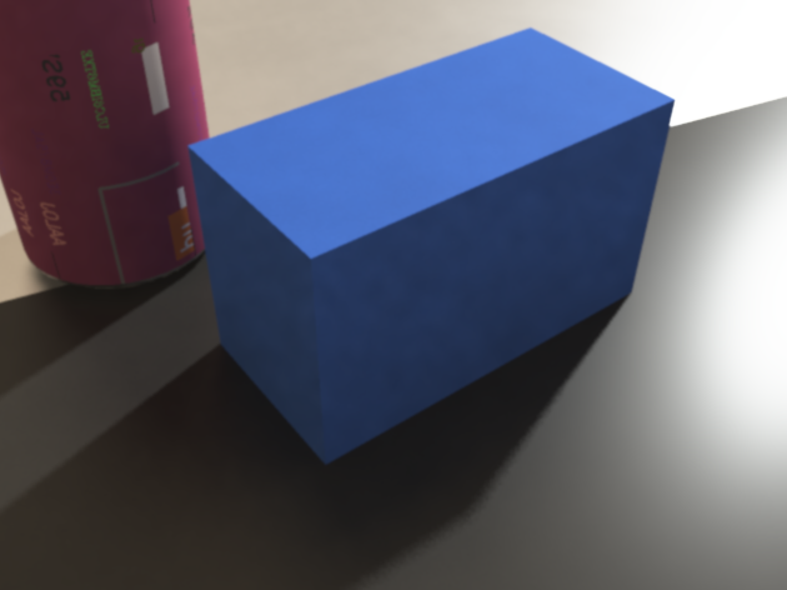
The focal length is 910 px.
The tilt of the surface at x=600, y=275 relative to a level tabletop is 90 deg.
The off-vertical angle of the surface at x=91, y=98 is 0 deg.
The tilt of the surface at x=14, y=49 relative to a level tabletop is 90 deg.
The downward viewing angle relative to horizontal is 40 deg.
